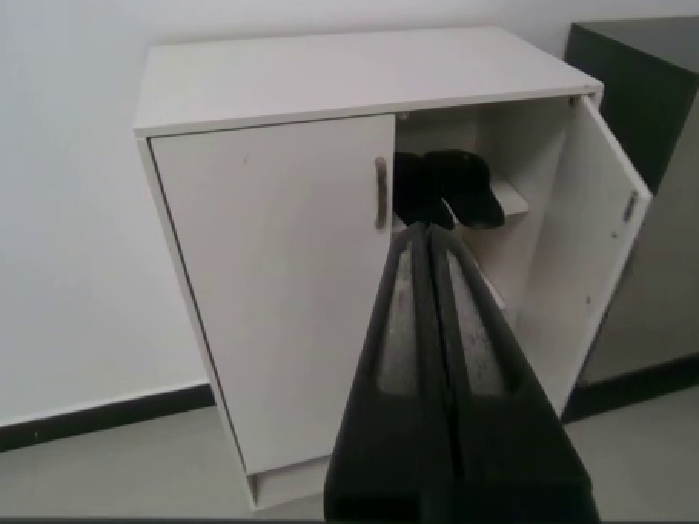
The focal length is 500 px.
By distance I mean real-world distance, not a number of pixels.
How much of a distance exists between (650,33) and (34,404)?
119.8cm

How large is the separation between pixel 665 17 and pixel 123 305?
1.006m

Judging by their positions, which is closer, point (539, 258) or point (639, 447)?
point (539, 258)

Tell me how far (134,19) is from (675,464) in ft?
4.285

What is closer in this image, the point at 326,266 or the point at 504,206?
the point at 326,266

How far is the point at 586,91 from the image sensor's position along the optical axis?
521 mm

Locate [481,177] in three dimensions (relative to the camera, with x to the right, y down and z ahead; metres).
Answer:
(0.192, -0.123, 0.725)

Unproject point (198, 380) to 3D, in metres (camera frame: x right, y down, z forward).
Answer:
(-0.296, 0.234, 1.019)

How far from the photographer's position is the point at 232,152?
469 millimetres

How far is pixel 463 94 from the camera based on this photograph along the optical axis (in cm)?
48.9

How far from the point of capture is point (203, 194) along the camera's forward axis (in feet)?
1.591

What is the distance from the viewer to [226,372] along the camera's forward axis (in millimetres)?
642

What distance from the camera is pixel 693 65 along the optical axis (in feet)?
1.912

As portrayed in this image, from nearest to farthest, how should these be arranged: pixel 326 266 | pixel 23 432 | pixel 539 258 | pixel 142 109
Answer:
pixel 142 109, pixel 326 266, pixel 539 258, pixel 23 432

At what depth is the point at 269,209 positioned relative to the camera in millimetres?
516

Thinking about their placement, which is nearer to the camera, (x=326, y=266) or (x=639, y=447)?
(x=326, y=266)

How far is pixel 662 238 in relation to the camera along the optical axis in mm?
706

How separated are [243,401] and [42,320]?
401mm

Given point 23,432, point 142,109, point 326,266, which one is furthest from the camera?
point 23,432

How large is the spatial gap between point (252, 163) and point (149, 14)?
29.3cm

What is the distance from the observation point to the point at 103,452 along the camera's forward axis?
0.995 m

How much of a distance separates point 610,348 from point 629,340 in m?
0.039

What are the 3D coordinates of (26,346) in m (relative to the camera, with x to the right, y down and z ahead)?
(-0.536, 0.141, 0.877)
